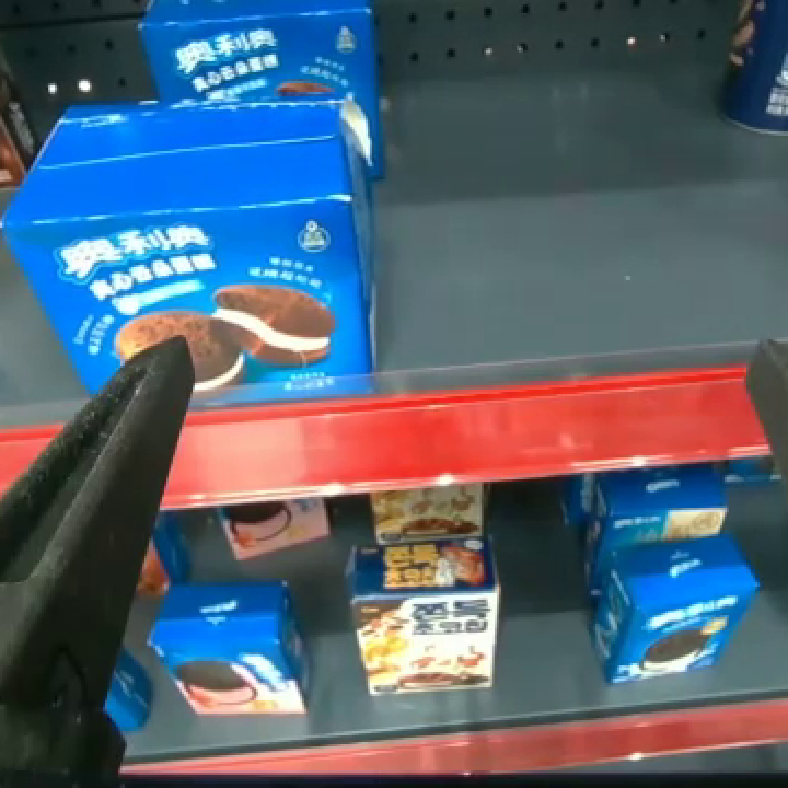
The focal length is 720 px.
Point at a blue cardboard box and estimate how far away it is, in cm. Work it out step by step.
Pixel: (679, 589)
Edges: (595, 621), (754, 591)
Span in pixels = sqrt((754 - 595)^2 + (621 - 591)^2) = 162 px
Real span: about 12.9 cm
Depth = focal length * real span / span in pixels = 720 * 12.9 / 162 = 57.3 cm
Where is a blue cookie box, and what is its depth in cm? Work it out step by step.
Pixel: (182, 200)
Edges: (16, 255), (369, 250)
Span in pixels = sqrt((369 - 16)^2 + (255 - 250)^2) = 353 px
Real span: about 11.3 cm
Depth = focal length * real span / span in pixels = 720 * 11.3 / 353 = 23.0 cm
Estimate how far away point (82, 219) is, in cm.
21.9
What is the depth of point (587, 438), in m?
0.302
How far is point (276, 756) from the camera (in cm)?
58.8
